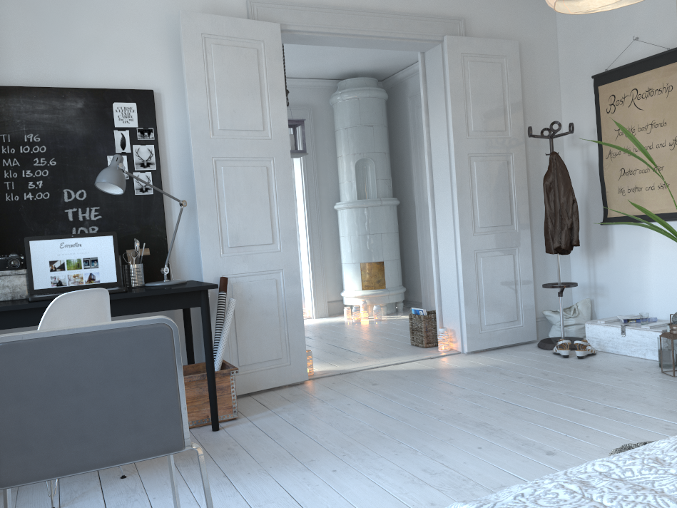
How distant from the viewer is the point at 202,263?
379 cm

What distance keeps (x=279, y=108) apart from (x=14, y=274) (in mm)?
1858

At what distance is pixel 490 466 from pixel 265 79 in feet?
8.91

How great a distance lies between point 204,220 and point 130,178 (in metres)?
0.49

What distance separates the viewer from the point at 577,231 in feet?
15.0

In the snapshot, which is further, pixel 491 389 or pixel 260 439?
pixel 491 389

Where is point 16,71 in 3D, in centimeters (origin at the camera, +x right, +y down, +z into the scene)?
(-179, -101, 355)

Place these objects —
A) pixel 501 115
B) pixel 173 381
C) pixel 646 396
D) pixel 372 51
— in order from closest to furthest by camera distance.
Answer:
pixel 173 381 → pixel 646 396 → pixel 501 115 → pixel 372 51

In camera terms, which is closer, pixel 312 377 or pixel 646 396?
pixel 646 396

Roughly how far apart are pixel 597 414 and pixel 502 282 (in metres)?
1.88

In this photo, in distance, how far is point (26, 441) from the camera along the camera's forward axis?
1448 mm

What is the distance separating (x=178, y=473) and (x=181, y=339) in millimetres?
1326

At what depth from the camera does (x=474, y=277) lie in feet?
15.5

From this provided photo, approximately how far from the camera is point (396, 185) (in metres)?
7.89

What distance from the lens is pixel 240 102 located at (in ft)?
12.9

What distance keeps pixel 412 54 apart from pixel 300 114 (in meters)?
1.48

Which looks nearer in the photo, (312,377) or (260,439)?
(260,439)

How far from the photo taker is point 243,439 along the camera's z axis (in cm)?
307

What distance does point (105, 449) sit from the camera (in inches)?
60.3

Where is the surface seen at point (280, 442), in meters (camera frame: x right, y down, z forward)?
(-0.27, 0.90, 2.99)

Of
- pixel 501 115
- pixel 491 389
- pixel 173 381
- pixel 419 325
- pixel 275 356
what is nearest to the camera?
pixel 173 381

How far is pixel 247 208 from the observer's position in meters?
3.95

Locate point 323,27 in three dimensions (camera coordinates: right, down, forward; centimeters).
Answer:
(-10, -152, 428)
